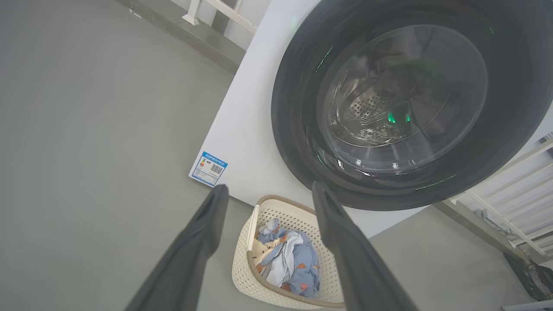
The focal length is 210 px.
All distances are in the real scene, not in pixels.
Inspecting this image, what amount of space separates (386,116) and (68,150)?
707mm

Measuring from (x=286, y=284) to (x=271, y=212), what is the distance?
0.554 feet

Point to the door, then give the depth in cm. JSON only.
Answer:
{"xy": [297, 130], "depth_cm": 41.9}

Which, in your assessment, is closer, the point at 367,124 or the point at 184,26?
the point at 367,124

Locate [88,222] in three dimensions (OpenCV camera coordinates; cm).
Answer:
(-36.0, 13.6, 39.9)

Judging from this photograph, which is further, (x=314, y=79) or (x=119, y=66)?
(x=119, y=66)

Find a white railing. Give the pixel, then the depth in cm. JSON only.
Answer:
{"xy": [509, 198], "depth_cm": 139.9}

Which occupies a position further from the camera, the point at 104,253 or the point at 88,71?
the point at 88,71

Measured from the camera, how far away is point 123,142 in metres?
0.552

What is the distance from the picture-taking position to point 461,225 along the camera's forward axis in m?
1.484

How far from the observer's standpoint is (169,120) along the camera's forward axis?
2.265ft

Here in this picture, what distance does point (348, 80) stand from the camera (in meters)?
0.413

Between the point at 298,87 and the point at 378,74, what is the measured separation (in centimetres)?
16.6

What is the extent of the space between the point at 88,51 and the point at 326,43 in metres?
0.822

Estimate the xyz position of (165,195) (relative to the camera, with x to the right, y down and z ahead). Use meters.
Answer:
(-0.271, 0.108, 0.521)

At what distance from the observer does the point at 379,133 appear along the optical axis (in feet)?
1.592

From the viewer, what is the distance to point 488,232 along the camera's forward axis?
1.505 meters

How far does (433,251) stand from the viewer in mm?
1071

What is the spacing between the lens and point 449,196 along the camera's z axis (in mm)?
463
